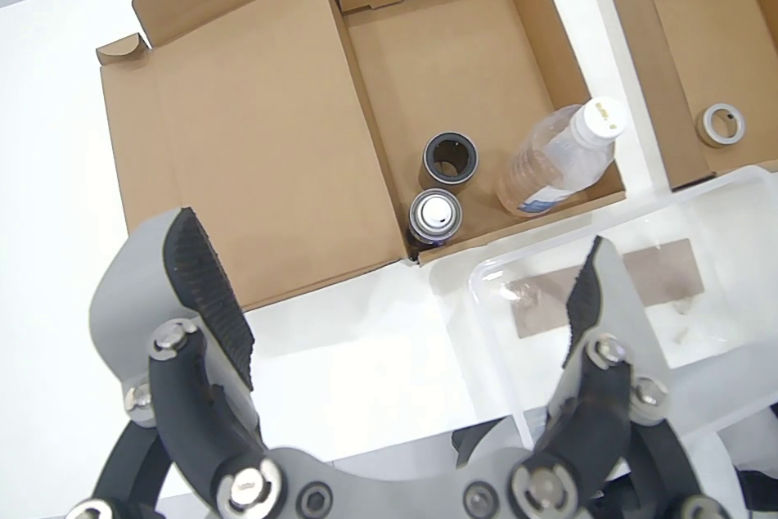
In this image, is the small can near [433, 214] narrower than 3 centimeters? No
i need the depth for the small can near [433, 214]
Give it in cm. 32.0
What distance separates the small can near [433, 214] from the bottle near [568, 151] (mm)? 112
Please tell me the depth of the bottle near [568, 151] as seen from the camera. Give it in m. 0.277
